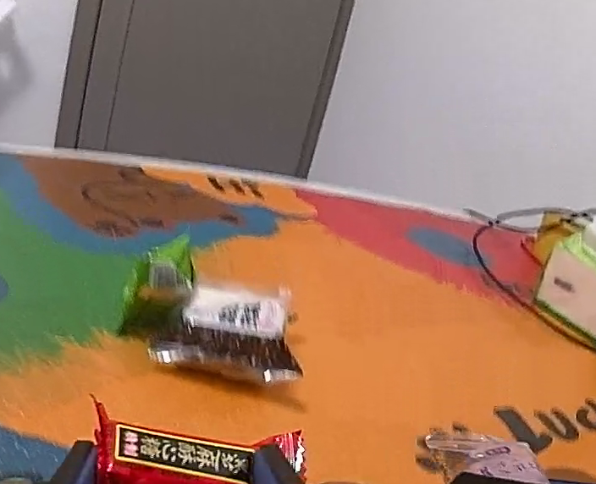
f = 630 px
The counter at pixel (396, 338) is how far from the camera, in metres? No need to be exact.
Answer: Around 0.40 m
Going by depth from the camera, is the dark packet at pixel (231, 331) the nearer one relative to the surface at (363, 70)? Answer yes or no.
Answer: Yes
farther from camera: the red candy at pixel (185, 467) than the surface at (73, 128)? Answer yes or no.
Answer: No
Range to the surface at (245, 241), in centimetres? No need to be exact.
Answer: Around 47 cm
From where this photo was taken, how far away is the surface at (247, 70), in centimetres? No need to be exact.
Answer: Around 199 cm
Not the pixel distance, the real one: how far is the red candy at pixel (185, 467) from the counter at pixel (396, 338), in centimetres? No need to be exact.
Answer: Around 27 cm
